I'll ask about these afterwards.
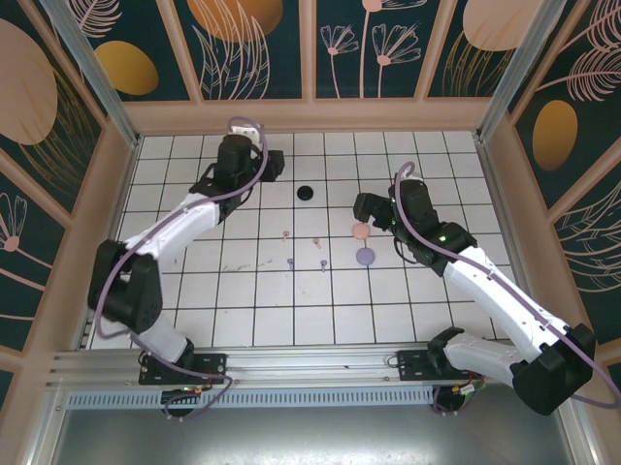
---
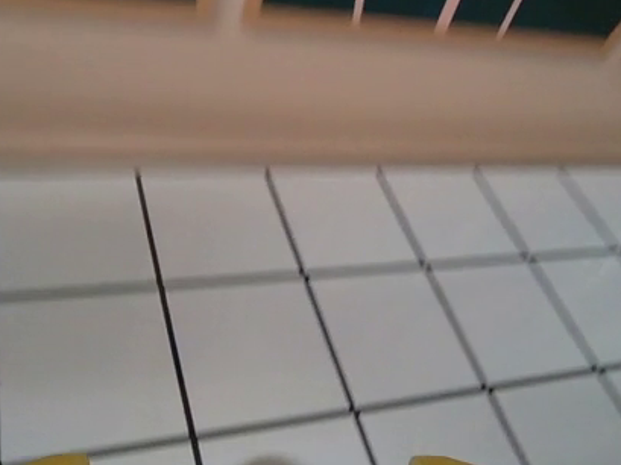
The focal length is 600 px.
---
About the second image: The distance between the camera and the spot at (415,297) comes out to forty-three centimetres.
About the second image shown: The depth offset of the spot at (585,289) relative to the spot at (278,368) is fourteen centimetres.
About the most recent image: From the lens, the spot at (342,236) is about forty-five centimetres away.
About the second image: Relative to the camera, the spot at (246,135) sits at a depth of forty-eight centimetres.
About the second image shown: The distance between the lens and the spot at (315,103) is forty-eight centimetres.
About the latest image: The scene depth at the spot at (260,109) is forty-six centimetres.
